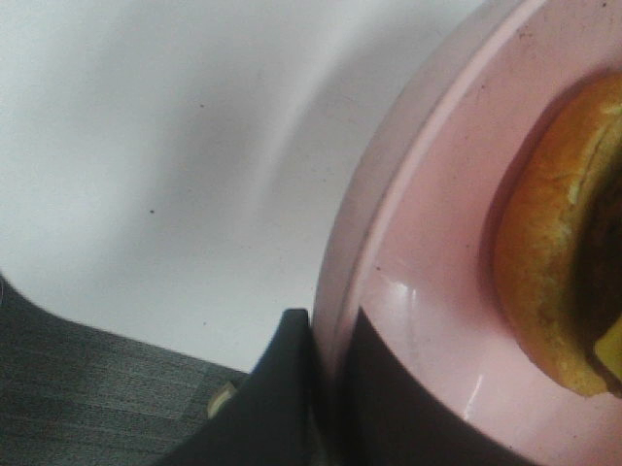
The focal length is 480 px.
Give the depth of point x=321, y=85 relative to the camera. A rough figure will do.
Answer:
8 in.
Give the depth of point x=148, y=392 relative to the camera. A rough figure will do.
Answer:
41 in.
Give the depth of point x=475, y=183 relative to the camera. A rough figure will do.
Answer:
5 in.
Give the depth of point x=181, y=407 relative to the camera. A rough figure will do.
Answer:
43 in.
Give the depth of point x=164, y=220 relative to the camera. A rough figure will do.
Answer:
7 in.
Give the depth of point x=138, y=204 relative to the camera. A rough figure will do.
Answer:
7 in.
